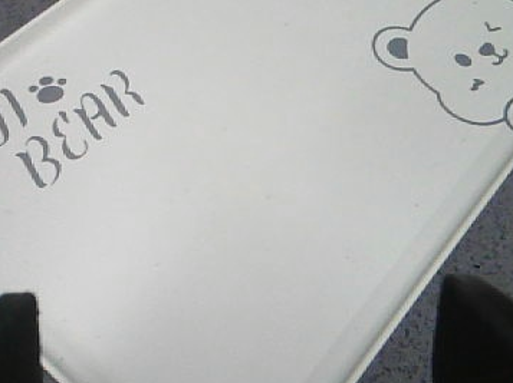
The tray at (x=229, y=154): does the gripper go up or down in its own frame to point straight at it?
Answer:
Down
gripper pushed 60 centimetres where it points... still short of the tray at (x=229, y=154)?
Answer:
No
